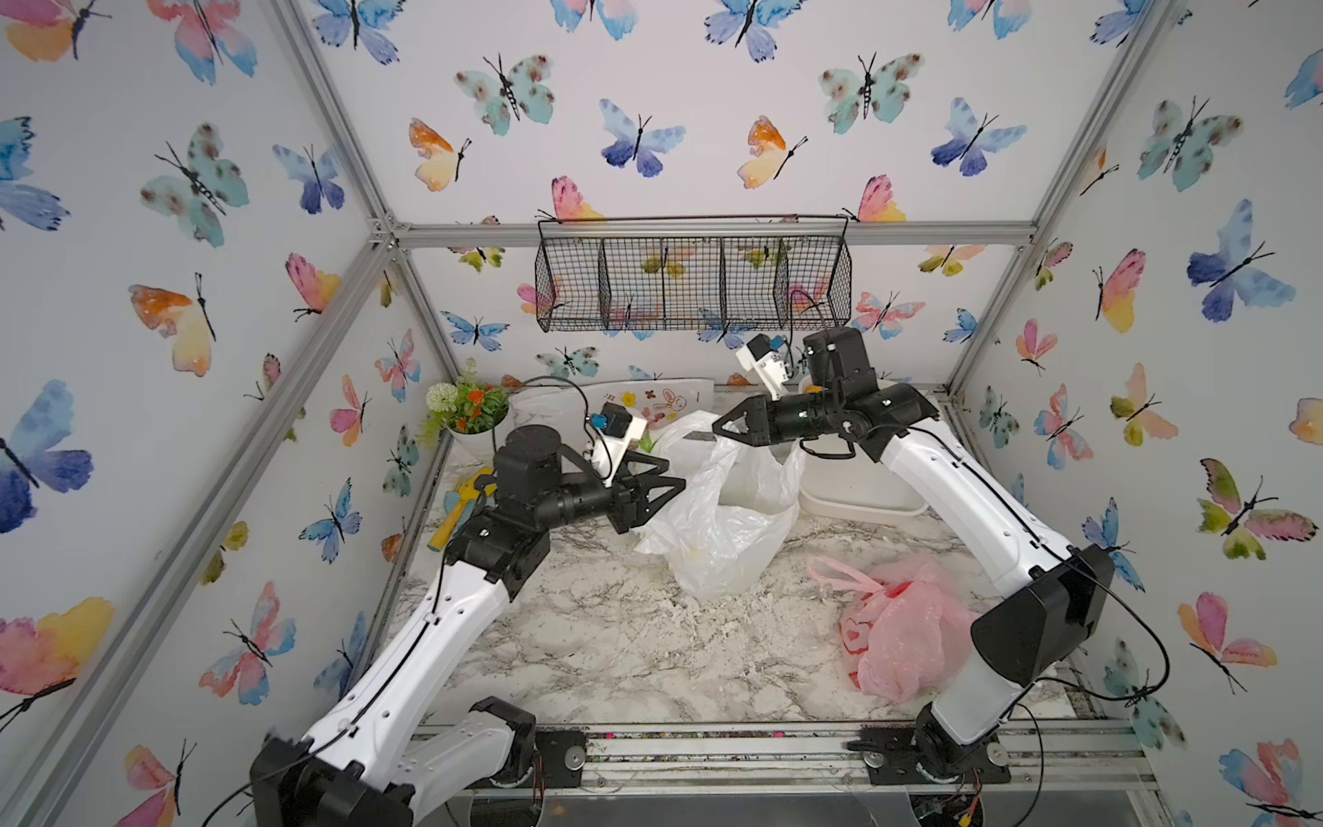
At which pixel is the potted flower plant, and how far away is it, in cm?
(473, 413), 99.1 cm
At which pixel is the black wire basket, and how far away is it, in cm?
(608, 273), 99.8 cm
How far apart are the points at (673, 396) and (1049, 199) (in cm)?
77.7
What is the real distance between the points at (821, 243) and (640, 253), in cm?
33.3
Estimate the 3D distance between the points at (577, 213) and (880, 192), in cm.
54.5
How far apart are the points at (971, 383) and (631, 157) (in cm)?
90.2
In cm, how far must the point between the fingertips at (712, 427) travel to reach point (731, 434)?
3.8
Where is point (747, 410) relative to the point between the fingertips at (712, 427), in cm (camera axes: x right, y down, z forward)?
4.4, -2.2, -4.8
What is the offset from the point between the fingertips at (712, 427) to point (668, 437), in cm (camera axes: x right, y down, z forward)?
-6.5, 1.4, 2.7
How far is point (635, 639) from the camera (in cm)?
86.9
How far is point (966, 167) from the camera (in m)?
0.887
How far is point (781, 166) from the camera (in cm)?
88.7
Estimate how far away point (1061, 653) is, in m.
0.479
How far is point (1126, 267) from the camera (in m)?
0.783
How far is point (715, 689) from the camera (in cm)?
81.7
